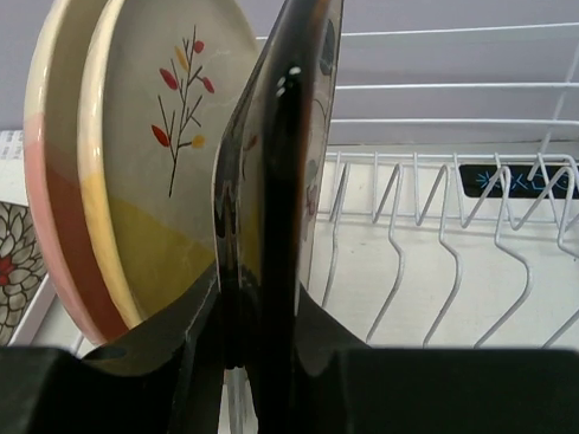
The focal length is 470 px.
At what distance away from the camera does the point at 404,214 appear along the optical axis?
0.344m

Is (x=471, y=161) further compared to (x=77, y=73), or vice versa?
(x=471, y=161)

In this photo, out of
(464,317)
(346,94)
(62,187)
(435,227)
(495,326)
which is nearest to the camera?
(62,187)

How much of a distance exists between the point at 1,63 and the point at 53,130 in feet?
1.018

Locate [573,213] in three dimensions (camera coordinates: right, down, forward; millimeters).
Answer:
(206, -3, 342)

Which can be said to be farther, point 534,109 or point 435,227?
point 534,109

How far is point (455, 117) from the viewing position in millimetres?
387

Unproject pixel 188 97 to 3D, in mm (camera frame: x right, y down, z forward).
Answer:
(-47, -56, 214)

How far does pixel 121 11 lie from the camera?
158 mm

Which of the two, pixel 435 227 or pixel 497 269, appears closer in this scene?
pixel 497 269

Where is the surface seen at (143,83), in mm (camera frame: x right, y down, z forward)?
(-57, -52, 179)

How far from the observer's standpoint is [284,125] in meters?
0.078

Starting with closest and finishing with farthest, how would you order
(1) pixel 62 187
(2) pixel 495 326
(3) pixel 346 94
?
(1) pixel 62 187 < (2) pixel 495 326 < (3) pixel 346 94

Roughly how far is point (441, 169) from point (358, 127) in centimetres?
8.0

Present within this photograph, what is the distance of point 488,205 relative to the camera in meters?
0.350

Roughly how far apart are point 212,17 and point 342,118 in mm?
181

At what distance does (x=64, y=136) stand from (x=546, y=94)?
1.172 ft

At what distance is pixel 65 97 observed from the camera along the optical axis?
5.89 inches

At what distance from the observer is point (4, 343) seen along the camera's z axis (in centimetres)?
28.1

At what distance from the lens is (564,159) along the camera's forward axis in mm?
347

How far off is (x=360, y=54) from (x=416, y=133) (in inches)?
3.27

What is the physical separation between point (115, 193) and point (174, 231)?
1.72 inches

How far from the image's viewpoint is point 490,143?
385 mm
